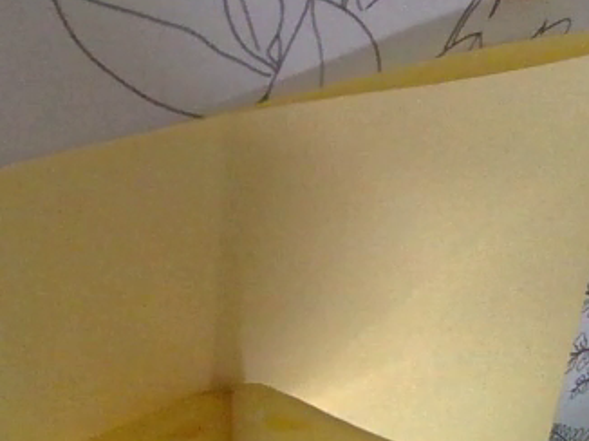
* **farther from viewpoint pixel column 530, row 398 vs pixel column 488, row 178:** pixel column 530, row 398
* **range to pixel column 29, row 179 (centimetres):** 6.5
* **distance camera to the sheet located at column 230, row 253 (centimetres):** 8.1
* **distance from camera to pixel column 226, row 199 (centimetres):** 7.7
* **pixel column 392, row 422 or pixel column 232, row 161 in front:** pixel column 232, row 161
